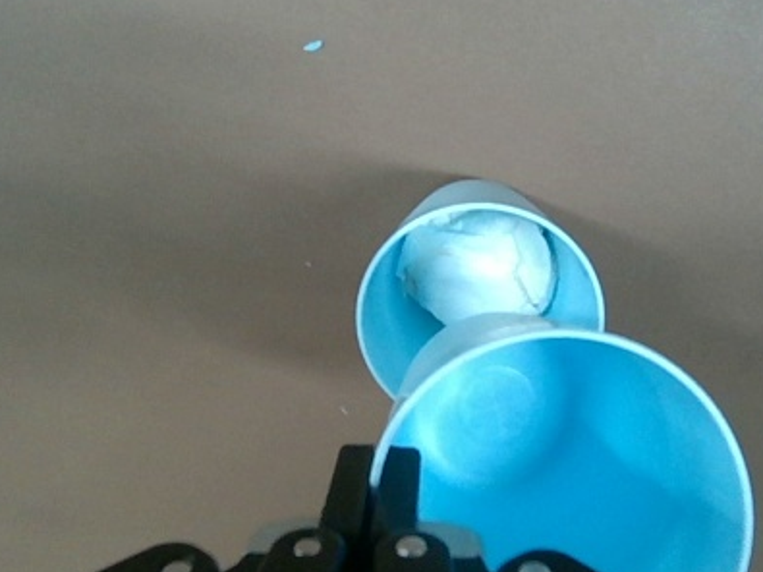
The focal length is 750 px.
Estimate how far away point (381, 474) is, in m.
0.15
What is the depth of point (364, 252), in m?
0.31
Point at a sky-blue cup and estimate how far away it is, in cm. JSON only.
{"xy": [566, 439], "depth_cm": 21.6}
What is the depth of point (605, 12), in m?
0.28
